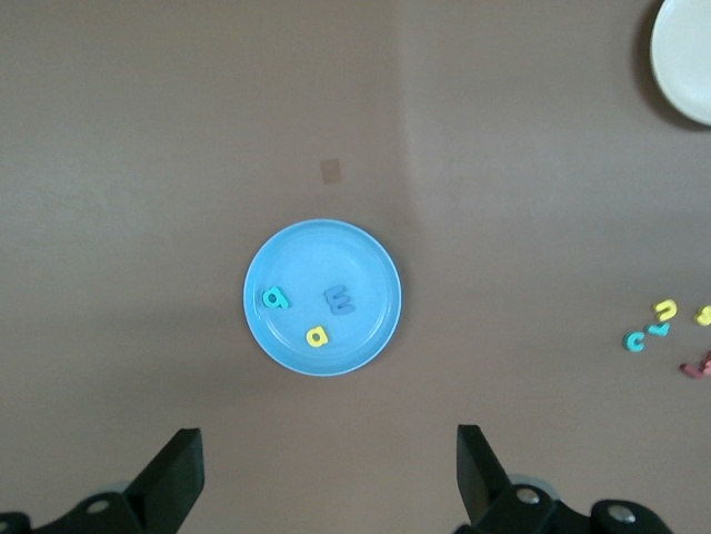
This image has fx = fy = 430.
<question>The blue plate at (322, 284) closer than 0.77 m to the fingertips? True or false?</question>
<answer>True.</answer>
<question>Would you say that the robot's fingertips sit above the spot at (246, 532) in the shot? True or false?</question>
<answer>True.</answer>
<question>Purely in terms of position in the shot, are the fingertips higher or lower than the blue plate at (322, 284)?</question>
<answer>Lower.</answer>
